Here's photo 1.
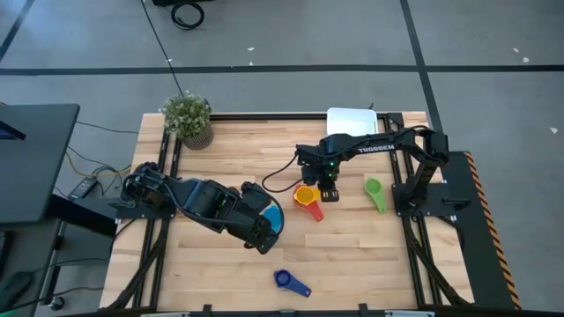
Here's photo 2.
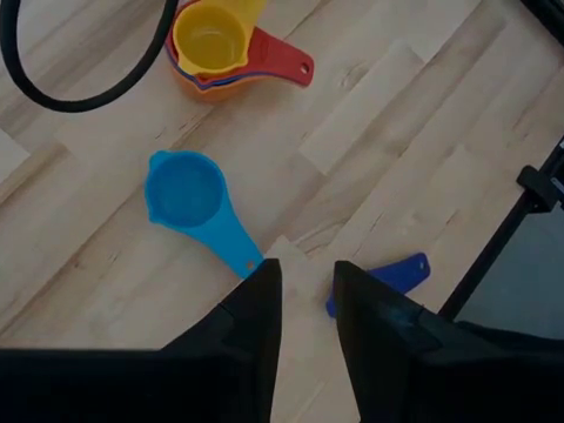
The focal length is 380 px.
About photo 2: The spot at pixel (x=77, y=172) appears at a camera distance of thirty-six centimetres.
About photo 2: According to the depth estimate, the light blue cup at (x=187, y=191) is thirty-six centimetres from the camera.
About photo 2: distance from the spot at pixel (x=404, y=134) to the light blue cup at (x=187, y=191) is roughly twenty-five centimetres
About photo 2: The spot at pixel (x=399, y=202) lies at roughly forty-three centimetres from the camera.
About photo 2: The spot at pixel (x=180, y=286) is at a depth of thirty-eight centimetres.
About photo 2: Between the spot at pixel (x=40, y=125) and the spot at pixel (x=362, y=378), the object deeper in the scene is the spot at pixel (x=40, y=125).
